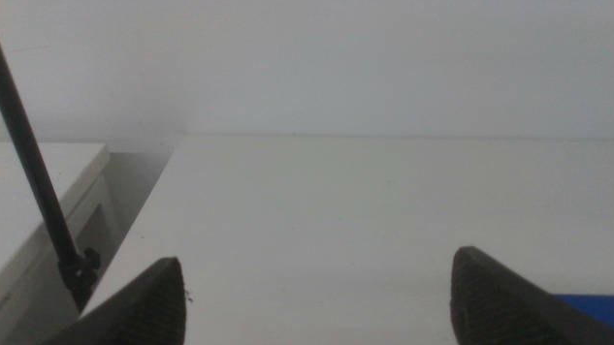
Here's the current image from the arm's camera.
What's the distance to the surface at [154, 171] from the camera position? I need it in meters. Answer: 0.713 meters
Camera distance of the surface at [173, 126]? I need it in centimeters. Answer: 67.0 centimeters
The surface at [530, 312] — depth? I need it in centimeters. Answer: 8.2 centimeters
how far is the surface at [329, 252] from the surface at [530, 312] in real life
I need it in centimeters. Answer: 36.7 centimeters
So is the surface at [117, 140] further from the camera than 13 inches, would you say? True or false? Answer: true
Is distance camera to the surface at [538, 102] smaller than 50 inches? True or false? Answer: true
